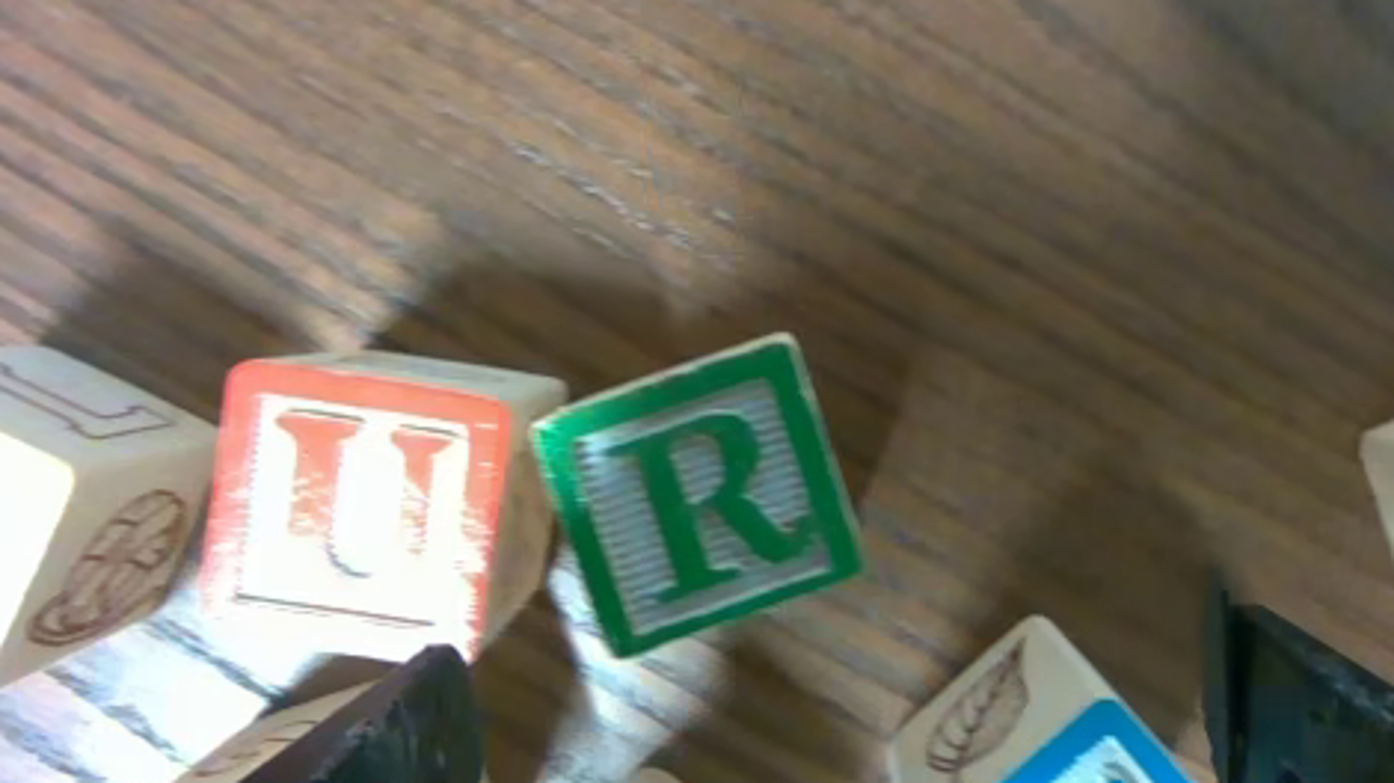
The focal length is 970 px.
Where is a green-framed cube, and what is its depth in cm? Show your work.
Location: (689, 464)
Endpoints: (571, 539), (832, 450)
Size in the image = √((832 − 571)² + (539 − 450)²) = 276 px
Actual size ≈ 3.0 cm
Distance from the camera = focal length × actual size / size in the image = 970 × 3.0 / 276 = 10.5 cm
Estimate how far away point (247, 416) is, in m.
0.103
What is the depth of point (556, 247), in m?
0.134
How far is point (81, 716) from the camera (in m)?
0.133
